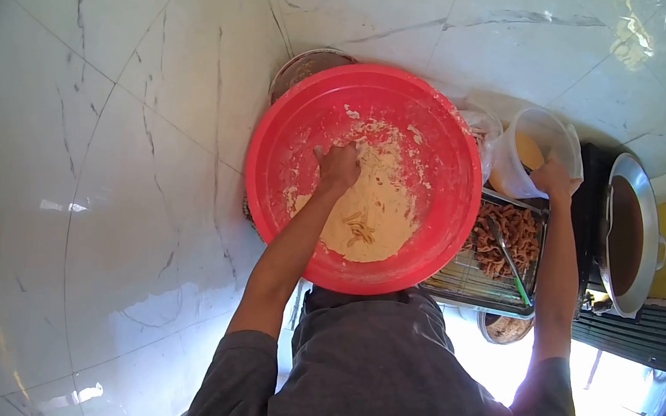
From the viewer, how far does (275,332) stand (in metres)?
0.284

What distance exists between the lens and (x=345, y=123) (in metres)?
0.619

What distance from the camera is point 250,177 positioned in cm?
47.2

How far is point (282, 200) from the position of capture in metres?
0.564

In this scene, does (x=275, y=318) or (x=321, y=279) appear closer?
(x=275, y=318)

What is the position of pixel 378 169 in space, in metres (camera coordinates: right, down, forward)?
(0.105, -0.088, 0.611)

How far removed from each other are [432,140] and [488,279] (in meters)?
0.370

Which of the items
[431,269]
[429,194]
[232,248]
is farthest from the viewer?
[429,194]

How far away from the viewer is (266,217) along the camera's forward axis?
1.583 feet

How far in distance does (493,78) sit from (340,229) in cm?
47.3

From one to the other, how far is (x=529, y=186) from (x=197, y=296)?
0.663 meters

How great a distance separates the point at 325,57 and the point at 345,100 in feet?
0.367

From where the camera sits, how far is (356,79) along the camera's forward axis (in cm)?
50.6

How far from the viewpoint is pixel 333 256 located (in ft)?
1.833

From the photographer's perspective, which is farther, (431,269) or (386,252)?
(386,252)

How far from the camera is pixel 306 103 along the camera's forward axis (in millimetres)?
521

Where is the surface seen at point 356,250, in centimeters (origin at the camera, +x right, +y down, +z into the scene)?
(5.0, 9.2, 57.3)

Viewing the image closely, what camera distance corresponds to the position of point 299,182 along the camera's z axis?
619 millimetres

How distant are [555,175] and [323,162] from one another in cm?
45.5

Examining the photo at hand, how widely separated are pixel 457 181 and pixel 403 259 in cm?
19.3

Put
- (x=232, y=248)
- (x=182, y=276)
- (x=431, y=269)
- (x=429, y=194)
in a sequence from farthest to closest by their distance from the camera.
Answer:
(x=429, y=194)
(x=232, y=248)
(x=431, y=269)
(x=182, y=276)

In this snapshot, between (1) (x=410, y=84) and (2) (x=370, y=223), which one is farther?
(2) (x=370, y=223)

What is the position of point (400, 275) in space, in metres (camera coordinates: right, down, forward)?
(0.119, 0.121, 0.453)
